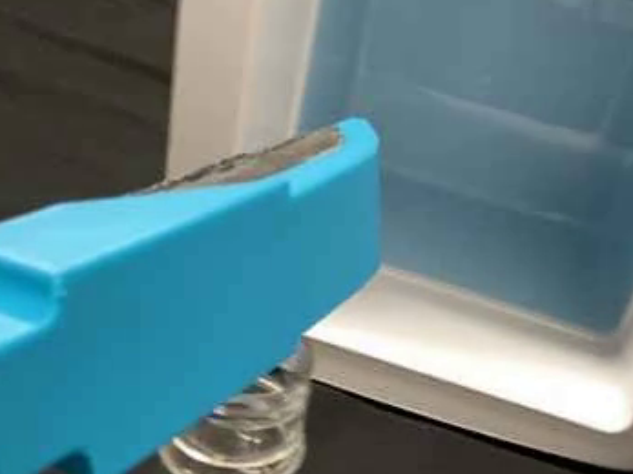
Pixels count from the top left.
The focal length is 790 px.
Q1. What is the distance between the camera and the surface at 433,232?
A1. 49.4 centimetres.

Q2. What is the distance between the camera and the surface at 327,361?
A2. 39.0 centimetres.

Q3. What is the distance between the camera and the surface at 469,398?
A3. 37.6 centimetres.

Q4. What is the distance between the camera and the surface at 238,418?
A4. 20.5 centimetres.

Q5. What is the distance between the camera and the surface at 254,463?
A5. 21.0 centimetres.

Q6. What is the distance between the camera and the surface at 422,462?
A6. 36.4 centimetres.

